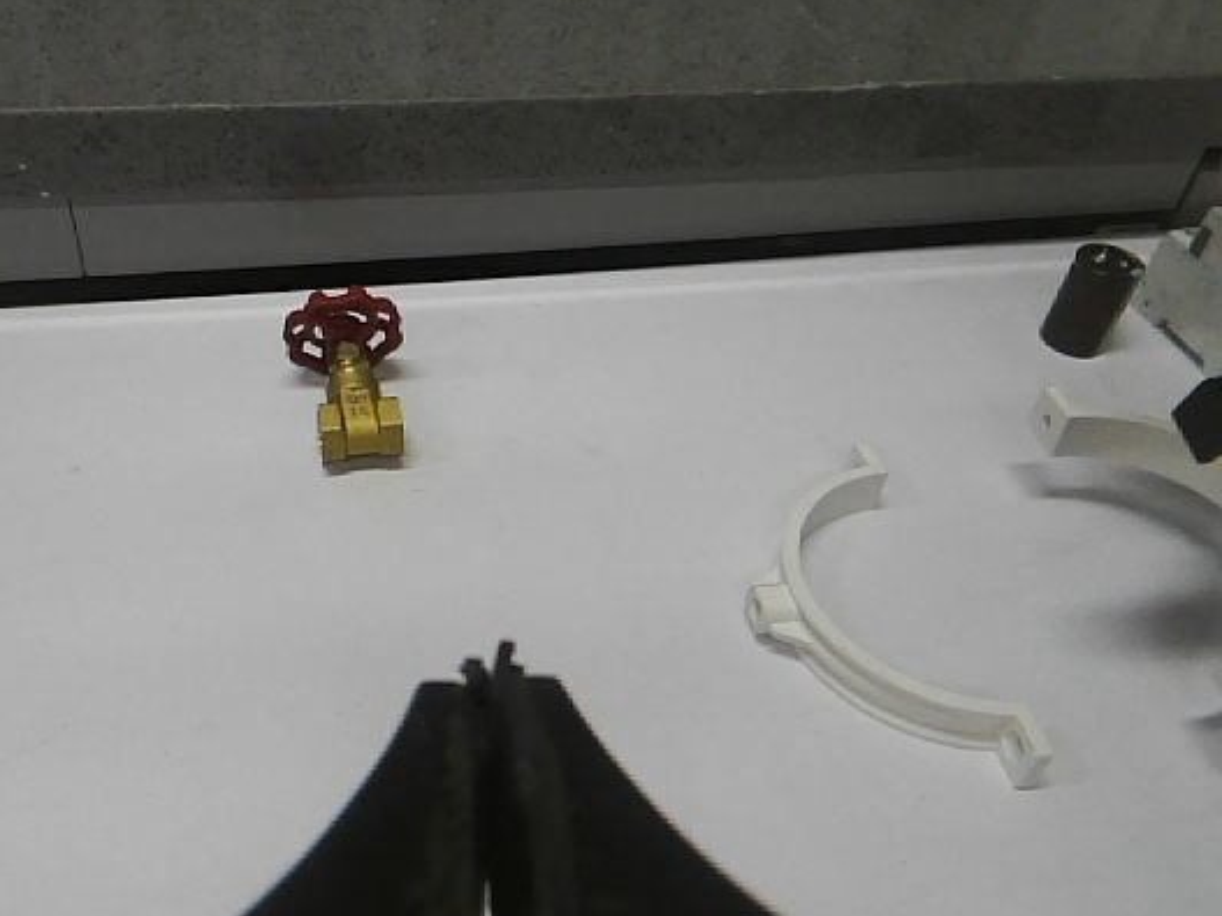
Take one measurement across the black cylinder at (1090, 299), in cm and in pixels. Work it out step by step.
True span ≈ 2.8 cm
Edge pixels: (1063, 286), (1119, 314)
Span in pixels = sqrt((1119 - 1063)^2 + (314 - 286)^2) = 63 px
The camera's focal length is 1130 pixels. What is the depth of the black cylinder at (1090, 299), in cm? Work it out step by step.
Distance from the camera = focal length * true span / span in pixels = 1130 * 2.8 / 63 = 50.2 cm
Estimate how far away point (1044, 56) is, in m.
0.56
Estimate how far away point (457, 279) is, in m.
0.58
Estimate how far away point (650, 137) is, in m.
0.53
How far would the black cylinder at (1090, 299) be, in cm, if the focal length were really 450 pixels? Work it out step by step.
Distance from the camera = focal length * true span / span in pixels = 450 * 2.8 / 63 = 20.0 cm
